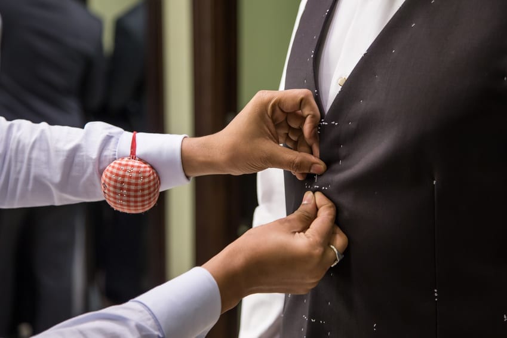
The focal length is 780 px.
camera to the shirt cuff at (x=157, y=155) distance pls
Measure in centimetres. around 91.7 cm
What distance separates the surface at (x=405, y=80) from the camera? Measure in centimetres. around 74.4 cm
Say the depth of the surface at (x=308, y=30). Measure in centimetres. around 87.4 cm
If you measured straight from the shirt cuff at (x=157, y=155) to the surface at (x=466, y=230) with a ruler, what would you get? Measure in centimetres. around 36.8 cm
